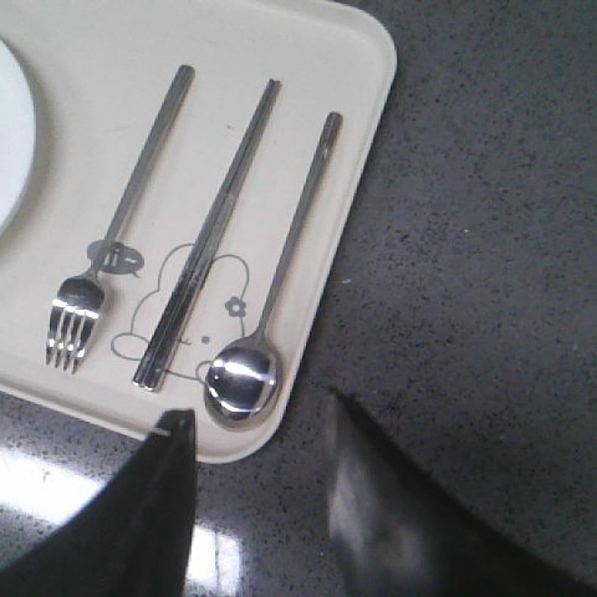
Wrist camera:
How long is a straight line from the fingertips to the fork located at (x=77, y=304), in inches? Return JSON.

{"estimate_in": 8.6}

how far forward along the gripper's axis is the spoon relative to the finger tips
In inches, please. Return JSON.

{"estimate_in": 6.8}

How much lateral travel brings the tool tip in line with the spoon, in inches? Return JSON. Count right as positive.

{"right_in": -0.3}

